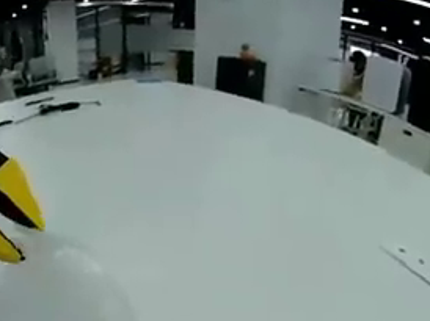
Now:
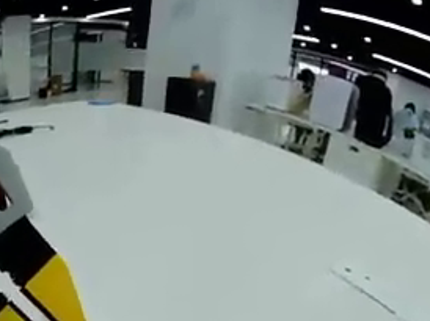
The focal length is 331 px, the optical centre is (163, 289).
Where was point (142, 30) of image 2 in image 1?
[188, 11]
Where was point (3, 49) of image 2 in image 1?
[49, 33]
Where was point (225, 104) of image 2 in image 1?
[276, 84]
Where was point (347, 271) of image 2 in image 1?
[401, 251]
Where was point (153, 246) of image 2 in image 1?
[194, 216]
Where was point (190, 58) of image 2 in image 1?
[239, 38]
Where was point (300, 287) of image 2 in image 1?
[349, 264]
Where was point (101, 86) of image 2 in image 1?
[152, 68]
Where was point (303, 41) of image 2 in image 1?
[353, 23]
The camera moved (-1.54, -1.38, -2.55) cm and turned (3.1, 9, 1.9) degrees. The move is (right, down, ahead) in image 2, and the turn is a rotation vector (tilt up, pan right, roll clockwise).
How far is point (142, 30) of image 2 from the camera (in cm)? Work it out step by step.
In image 1: (188, 11)
Lens distortion: too large to triangulate
Estimated depth ~ 263.1 cm
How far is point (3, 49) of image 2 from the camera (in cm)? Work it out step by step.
In image 1: (49, 33)
Lens distortion: too large to triangulate
Estimated depth ~ 414.3 cm
